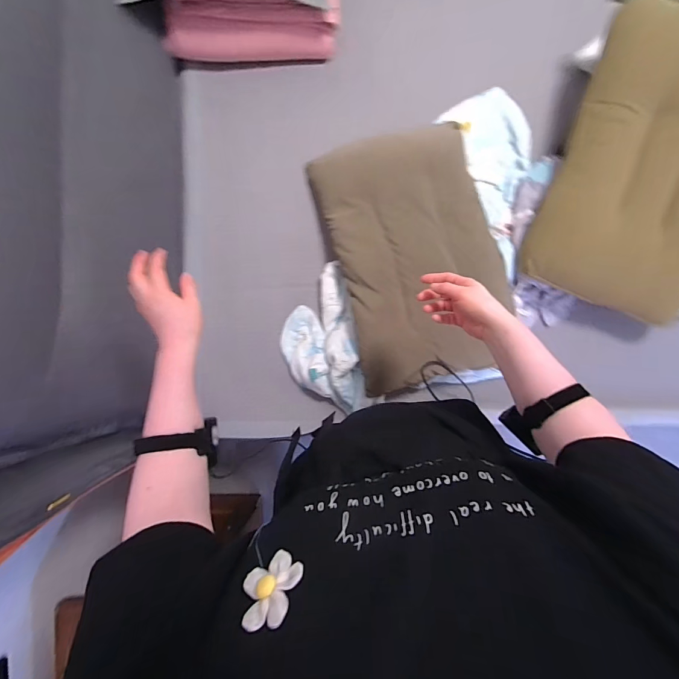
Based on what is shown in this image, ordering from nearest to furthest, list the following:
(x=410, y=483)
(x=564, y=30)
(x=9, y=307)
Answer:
(x=410, y=483)
(x=9, y=307)
(x=564, y=30)

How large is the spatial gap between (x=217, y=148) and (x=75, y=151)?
310mm

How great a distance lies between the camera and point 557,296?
95.1 cm

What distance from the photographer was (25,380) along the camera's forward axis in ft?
2.23

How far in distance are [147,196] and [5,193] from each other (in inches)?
14.04

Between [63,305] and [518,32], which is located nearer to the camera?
[63,305]

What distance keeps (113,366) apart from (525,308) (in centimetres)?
107.2

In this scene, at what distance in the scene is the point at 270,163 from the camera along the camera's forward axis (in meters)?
1.00

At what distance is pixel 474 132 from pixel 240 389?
3.203ft

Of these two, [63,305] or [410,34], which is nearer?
[63,305]

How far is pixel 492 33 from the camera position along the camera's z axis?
111.0cm

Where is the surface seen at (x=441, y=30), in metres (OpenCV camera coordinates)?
(0.335, -1.012, 1.162)

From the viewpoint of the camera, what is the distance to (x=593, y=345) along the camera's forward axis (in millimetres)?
981

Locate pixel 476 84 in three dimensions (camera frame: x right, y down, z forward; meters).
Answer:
(0.464, -0.867, 1.205)

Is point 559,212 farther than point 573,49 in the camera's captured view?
No

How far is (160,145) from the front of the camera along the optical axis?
3.317ft

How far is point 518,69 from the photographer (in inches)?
44.08

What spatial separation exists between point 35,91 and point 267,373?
2.529 feet

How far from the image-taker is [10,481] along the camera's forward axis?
2.079ft

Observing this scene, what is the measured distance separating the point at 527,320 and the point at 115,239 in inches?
43.24

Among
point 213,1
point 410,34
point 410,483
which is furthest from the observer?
point 410,34

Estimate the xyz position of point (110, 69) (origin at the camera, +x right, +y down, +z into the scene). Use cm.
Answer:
(-54.0, -63.8, 83.7)

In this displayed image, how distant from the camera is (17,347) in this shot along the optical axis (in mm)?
676
